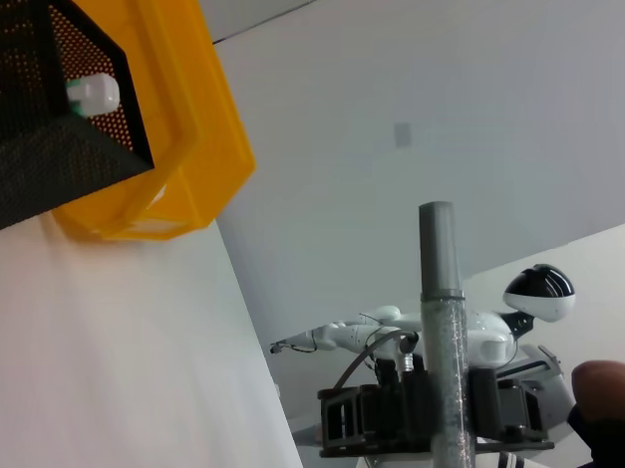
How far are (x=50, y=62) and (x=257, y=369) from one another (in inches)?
21.08

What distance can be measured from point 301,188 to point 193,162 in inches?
12.02

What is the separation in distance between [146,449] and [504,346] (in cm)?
158.6

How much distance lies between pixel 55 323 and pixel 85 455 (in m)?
0.080

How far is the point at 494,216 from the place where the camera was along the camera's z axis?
0.775 m

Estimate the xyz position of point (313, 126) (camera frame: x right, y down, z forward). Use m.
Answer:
(0.001, -0.142, 0.802)

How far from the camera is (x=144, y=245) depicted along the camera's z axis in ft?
1.772

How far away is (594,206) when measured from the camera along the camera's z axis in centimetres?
75.8

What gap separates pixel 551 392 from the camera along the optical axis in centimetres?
191.8

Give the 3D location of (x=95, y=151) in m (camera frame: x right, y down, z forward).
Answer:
(-0.098, -0.037, 0.274)

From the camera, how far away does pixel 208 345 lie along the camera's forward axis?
602 millimetres

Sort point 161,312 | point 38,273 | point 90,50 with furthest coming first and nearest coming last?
point 161,312 → point 38,273 → point 90,50

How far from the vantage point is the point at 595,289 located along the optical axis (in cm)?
238.4

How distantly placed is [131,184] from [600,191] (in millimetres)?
596

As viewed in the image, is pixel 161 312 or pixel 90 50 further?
pixel 161 312

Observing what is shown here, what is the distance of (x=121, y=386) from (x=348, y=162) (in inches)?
18.25

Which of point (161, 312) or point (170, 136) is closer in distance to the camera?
point (170, 136)

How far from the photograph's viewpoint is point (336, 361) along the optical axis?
252.4 cm

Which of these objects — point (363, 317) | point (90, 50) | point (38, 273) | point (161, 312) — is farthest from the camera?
point (363, 317)

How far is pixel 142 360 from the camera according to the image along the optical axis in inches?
18.14

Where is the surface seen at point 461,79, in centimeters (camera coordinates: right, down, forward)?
(18.7, -19.5, 77.2)

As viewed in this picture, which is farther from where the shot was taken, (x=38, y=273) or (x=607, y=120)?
(x=607, y=120)

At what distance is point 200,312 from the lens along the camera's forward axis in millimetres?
614
